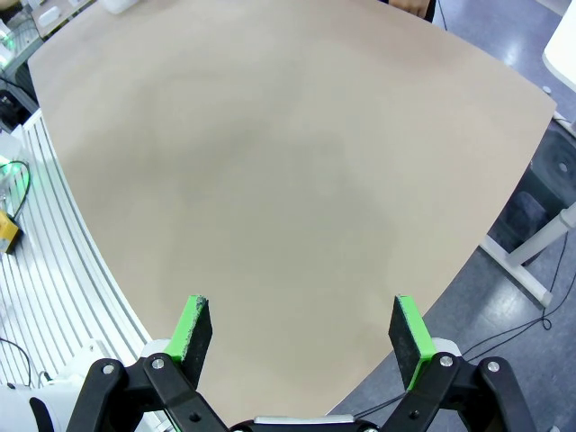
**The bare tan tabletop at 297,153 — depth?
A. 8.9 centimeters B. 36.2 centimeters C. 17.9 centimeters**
B

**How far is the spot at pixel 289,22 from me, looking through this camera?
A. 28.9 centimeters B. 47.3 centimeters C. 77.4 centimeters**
B

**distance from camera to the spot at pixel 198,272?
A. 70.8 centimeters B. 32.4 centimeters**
B

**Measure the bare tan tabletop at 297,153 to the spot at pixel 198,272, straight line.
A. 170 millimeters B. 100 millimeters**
A

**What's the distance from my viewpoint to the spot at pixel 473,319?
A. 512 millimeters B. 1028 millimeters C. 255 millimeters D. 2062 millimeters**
B

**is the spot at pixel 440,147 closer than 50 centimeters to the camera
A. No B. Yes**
B

